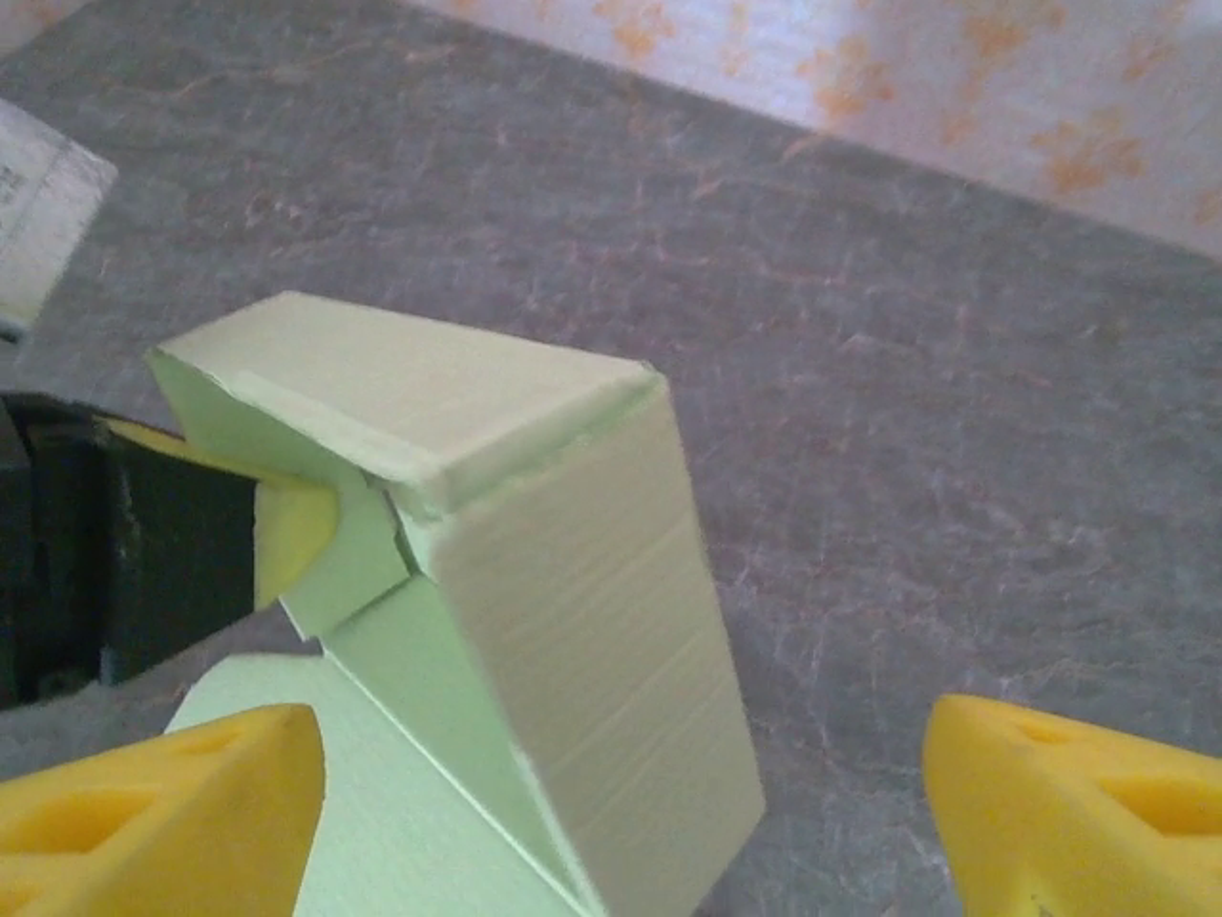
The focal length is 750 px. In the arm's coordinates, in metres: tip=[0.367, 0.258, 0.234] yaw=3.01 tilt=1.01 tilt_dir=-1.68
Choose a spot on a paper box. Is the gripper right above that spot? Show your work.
Paper box: pixel (575, 595)
Going straight down, the gripper lands at: (625, 768)
Offset right in the picture ≈ -0.007 m
Offset up in the picture ≈ 0.019 m
Picture right, in the arm's axes = (cos(yaw), sin(yaw)) = (cos(3.01), sin(3.01)) = (-0.991, 0.131)
Picture up, in the arm's axes = (-sin(yaw), cos(yaw)) = (-0.131, -0.991)
Move = offset right · picture right + offset up · picture up = -0.007 · (-0.991, 0.131) + 0.019 · (-0.131, -0.991) = (0.004, -0.020) m
New position = tip + move = (0.367, 0.258) + (0.004, -0.020) = (0.371, 0.238) m
Distance to move = √(0.004² + (-0.020)²) = 0.02040 m
Lined up (within 0.02 m)? 0.02040 ≥ 0.02, so no
